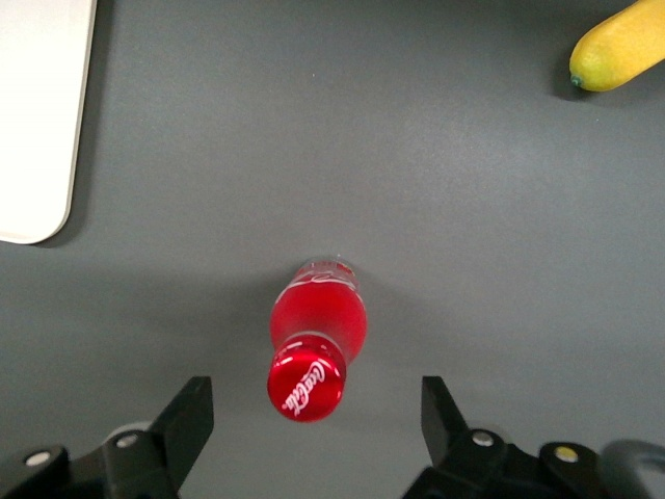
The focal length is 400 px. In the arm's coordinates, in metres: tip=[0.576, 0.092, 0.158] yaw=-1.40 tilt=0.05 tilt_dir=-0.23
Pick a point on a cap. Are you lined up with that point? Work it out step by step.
Cap: at (308, 369)
Going straight down, the gripper lands at: (312, 387)
Offset right in the picture ≈ 0.000 m
Offset up in the picture ≈ 0.013 m
Picture right, in the arm's axes = (cos(yaw), sin(yaw)) = (cos(-1.40), sin(-1.40)) = (0.170, -0.985)
Picture up, in the arm's axes = (-sin(yaw), cos(yaw)) = (0.985, 0.170)
Move = offset right · picture right + offset up · picture up = 0.000 · (0.170, -0.985) + 0.013 · (0.985, 0.170) = (0.013, 0.002) m
New position = tip + move = (0.576, 0.092) + (0.013, 0.002) = (0.589, 0.094) m
Length of the move = √(0.013² + 0.002²) = 0.013 m
Lined up (within 0.02 m)? 0.013 < 0.02, so yes
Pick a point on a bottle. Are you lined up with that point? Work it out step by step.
Bottle: at (317, 317)
Going straight down, the gripper lands at: (312, 387)
Offset right in the picture ≈ 0.002 m
Offset up in the picture ≈ 0.022 m
Picture right, in the arm's axes = (cos(yaw), sin(yaw)) = (cos(-1.40), sin(-1.40)) = (0.170, -0.985)
Picture up, in the arm's axes = (-sin(yaw), cos(yaw)) = (0.985, 0.170)
Move = offset right · picture right + offset up · picture up = 0.002 · (0.170, -0.985) + 0.022 · (0.985, 0.170) = (0.022, 0.002) m
New position = tip + move = (0.576, 0.092) + (0.022, 0.002) = (0.598, 0.094) m
Length of the move = √(0.022² + 0.002²) = 0.022 m
Lined up (within 0.02 m)? 0.022 ≥ 0.02, so no
